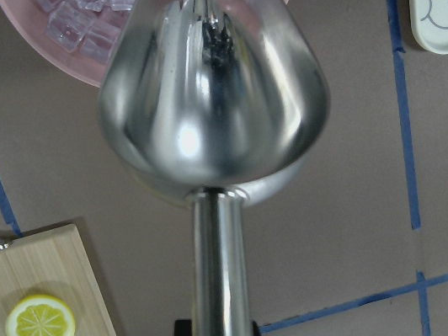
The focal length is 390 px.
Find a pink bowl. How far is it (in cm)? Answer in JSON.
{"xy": [27, 18], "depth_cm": 25.7}
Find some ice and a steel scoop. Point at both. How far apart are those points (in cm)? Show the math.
Ice: pixel (68, 24), depth ≈ 27.8 cm
Steel scoop: pixel (212, 102), depth ≈ 11.9 cm
Gap across the image ≈ 11.4 cm
Depth gap = 27.8 − 11.9 = 15.9 cm
Distance = √(gap across the image² + depth gap²) = √(11.4² + 15.9²) = 19.6 cm
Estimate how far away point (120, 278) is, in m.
0.40
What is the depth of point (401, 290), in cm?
43.6
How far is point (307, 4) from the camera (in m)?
0.35
